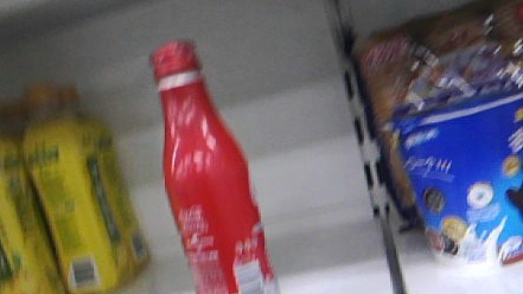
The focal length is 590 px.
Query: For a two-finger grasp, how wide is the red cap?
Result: 18 millimeters
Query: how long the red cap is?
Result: 25 millimeters
